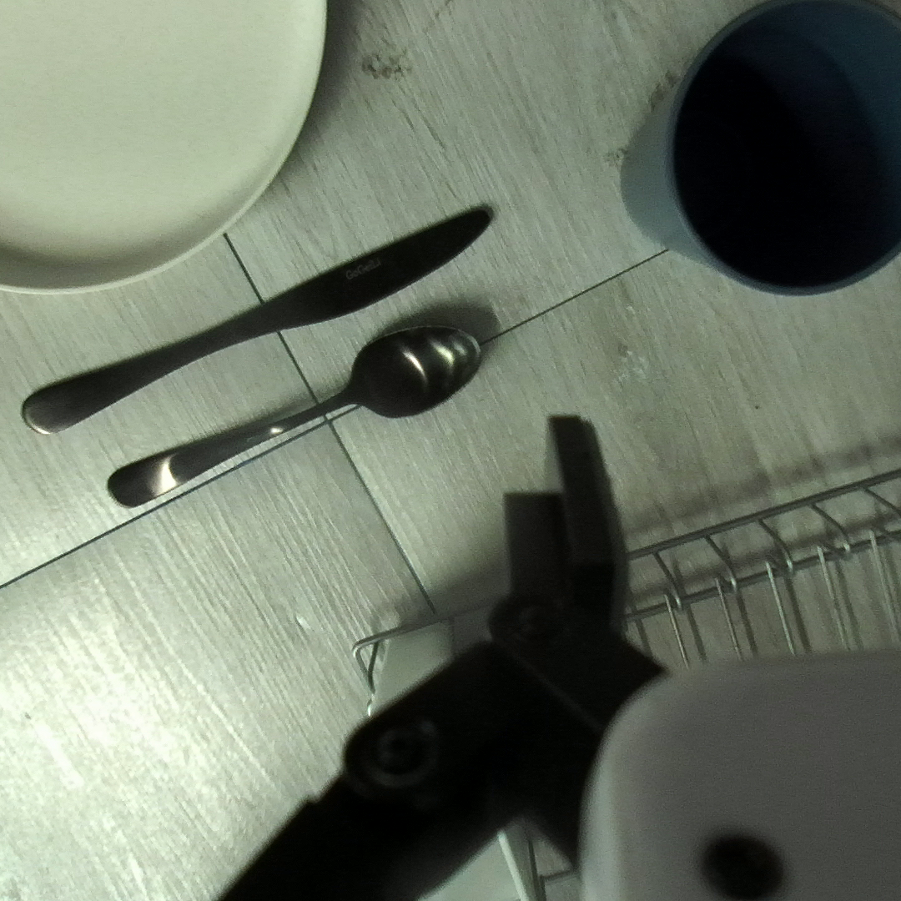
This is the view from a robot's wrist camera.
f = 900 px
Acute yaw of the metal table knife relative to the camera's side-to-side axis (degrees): 22
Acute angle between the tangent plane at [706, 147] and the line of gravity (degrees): 85
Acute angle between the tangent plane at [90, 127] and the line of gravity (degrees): 90
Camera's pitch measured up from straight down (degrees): 12
